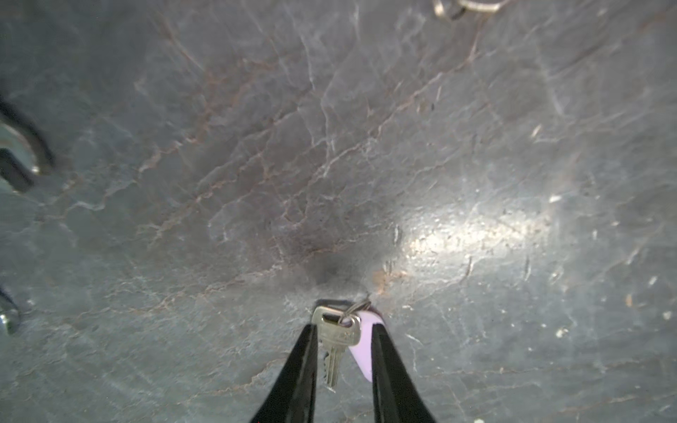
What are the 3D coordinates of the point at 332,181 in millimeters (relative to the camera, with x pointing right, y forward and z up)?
(-4, 95, 9)

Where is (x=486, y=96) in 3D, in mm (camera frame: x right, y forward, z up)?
(51, 84, 36)

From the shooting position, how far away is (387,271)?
108 mm

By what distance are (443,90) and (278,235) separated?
8.4 cm

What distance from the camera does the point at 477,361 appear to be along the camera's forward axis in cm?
12.4

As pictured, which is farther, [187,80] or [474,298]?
[474,298]

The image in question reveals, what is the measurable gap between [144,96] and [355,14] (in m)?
0.08

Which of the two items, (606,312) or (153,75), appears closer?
(153,75)

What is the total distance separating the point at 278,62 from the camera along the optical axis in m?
0.08

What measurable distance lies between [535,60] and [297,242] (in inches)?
4.25

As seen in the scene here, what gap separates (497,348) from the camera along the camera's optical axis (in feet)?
0.40

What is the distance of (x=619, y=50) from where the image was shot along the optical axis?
0.08 m

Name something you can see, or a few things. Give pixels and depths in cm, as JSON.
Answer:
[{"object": "lilac-tagged key", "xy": [335, 337], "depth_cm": 12.0}]

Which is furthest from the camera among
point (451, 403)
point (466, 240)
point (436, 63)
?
point (451, 403)

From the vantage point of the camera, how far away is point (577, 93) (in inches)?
3.24

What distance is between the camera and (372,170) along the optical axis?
9.3cm

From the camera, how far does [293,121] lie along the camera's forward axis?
8.8 cm

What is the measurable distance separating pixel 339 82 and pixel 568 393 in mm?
191
